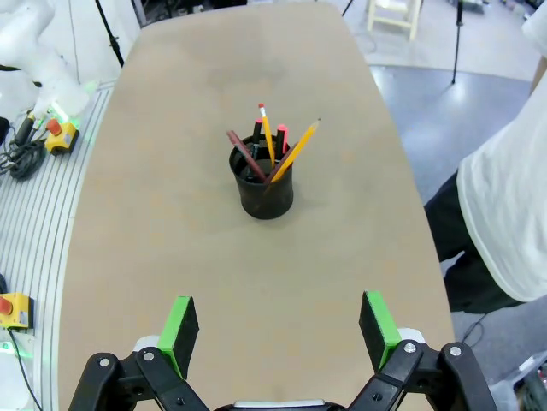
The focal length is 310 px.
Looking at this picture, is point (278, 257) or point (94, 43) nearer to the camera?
point (278, 257)

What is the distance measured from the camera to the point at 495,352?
1.119 m

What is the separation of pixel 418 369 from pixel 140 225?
18.36 inches

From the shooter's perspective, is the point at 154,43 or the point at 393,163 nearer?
the point at 393,163

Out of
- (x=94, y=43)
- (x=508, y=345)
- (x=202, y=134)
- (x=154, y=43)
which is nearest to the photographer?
(x=202, y=134)

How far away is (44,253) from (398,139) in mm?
825

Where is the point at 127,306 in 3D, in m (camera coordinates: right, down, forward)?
(-0.218, 0.139, 0.415)

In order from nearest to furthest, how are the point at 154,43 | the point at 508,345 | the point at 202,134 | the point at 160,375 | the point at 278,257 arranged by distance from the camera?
the point at 160,375, the point at 278,257, the point at 202,134, the point at 154,43, the point at 508,345

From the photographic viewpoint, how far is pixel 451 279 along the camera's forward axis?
0.704 metres

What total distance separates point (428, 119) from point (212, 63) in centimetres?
165.8

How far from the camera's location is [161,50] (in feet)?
2.324

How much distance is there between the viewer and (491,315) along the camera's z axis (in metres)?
1.202

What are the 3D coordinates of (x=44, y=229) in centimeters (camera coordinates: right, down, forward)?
(-58.1, 3.9, 63.9)

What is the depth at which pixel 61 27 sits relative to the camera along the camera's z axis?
113.5 cm

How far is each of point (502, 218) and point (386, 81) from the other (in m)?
1.843

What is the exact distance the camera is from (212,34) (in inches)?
28.42

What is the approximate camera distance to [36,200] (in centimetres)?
68.1

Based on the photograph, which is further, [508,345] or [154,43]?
[508,345]

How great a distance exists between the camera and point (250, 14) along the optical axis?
2.501 ft

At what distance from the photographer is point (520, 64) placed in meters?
2.162

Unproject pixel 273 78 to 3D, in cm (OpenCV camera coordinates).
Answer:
(-0.2, -28.5, 61.7)

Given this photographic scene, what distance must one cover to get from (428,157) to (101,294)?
1.780m

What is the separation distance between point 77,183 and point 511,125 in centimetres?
98.7
